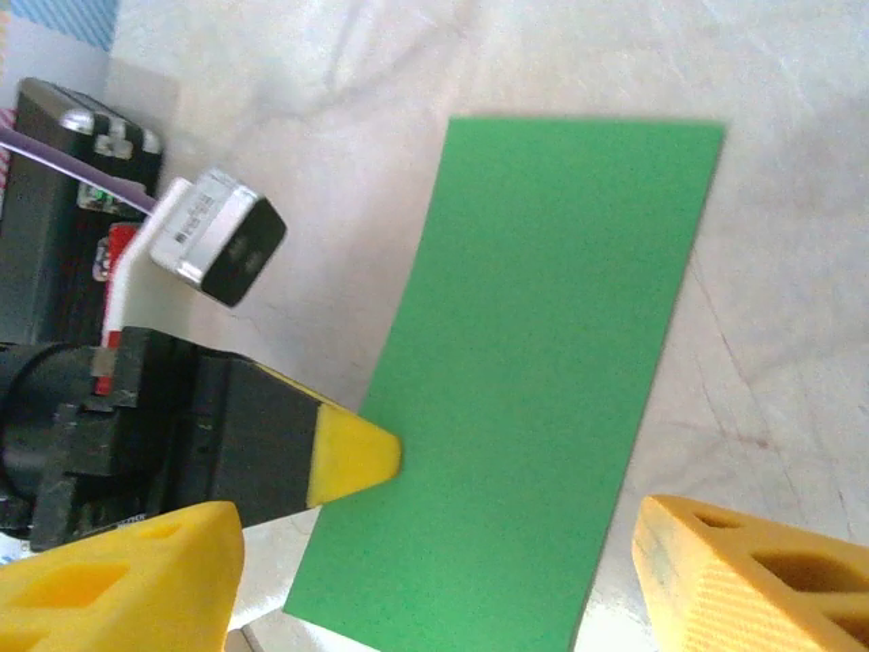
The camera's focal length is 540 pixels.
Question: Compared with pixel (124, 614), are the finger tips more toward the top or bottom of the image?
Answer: Top

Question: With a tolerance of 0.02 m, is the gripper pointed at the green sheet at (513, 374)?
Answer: No

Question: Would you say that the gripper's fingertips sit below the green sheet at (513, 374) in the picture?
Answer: Yes

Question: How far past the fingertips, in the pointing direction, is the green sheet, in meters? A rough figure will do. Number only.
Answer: 0.10

